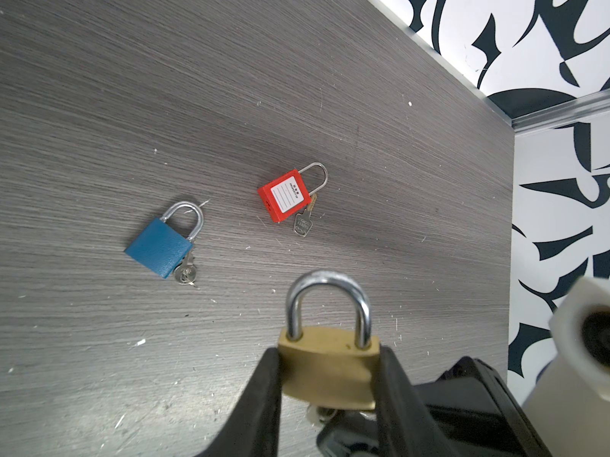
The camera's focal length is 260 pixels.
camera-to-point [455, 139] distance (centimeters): 47.1
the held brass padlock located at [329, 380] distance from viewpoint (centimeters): 8.8
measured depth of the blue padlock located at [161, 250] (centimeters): 22.8
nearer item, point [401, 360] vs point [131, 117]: point [131, 117]
